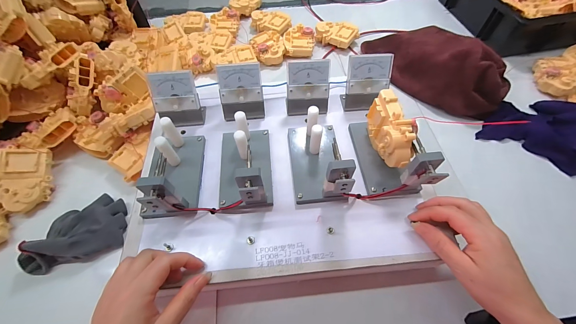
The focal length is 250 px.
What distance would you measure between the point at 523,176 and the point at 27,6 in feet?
3.083

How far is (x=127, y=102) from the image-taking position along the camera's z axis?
44.4cm

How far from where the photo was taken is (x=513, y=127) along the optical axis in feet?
1.471

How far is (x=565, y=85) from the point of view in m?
0.486

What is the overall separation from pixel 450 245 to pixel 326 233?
0.134 m

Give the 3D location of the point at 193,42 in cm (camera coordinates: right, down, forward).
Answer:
(-21.0, -26.7, 55.5)

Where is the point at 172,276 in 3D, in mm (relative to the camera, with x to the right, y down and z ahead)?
(-124, 124, 268)

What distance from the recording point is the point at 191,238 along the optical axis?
0.302m

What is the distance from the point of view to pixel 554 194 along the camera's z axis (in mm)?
412

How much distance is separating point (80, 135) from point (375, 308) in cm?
54.1

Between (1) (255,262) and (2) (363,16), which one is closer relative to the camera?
(1) (255,262)

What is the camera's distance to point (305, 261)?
288mm

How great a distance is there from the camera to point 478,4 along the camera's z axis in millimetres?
584

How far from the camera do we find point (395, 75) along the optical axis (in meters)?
0.539

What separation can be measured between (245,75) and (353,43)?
1.226ft

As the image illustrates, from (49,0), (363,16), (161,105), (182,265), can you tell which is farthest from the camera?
(363,16)

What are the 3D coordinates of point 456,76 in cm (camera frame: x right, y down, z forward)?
(30.6, -15.4, 45.1)

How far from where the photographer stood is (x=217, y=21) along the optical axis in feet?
2.017

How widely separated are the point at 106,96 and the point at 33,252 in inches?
9.80

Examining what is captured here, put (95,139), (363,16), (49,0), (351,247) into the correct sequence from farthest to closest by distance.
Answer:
1. (363,16)
2. (49,0)
3. (95,139)
4. (351,247)

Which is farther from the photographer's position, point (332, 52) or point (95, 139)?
point (332, 52)

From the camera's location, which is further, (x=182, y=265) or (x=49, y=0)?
(x=49, y=0)

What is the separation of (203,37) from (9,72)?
335 millimetres
